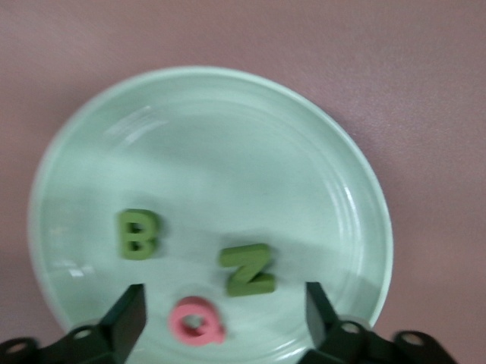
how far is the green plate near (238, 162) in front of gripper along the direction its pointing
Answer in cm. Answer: 1.1cm
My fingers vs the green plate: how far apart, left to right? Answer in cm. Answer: right by 0.8cm
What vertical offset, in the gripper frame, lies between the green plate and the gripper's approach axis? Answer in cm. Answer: up by 7.1cm
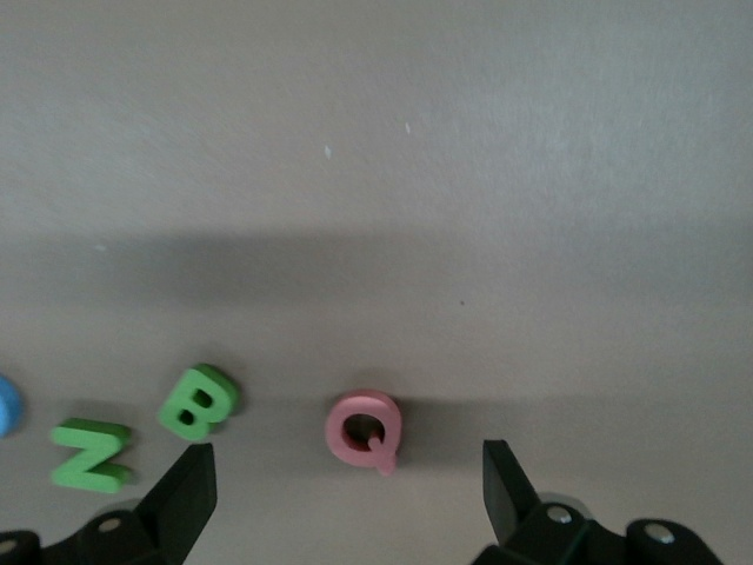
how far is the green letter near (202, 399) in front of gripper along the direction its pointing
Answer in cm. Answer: 3.6cm
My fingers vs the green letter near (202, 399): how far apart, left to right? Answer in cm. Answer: left by 6.6cm
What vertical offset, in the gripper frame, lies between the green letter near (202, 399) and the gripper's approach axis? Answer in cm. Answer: up by 0.5cm
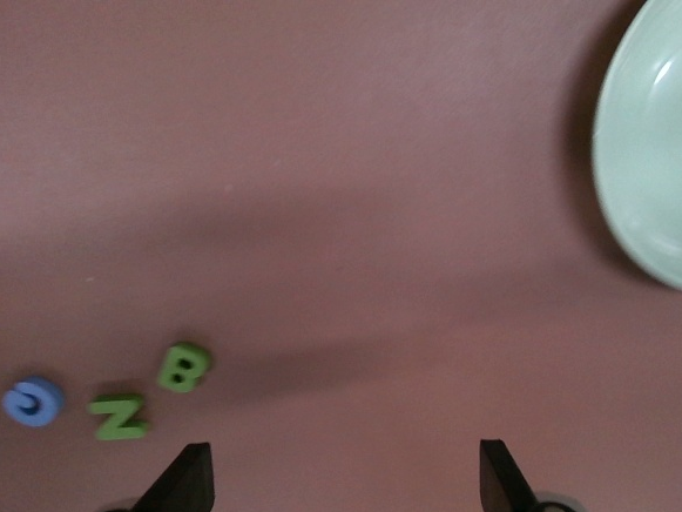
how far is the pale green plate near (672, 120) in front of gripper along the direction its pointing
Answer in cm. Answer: 11.3cm
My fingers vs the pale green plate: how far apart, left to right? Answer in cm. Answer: right by 18.4cm
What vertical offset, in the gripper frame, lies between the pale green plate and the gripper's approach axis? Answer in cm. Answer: up by 14.2cm
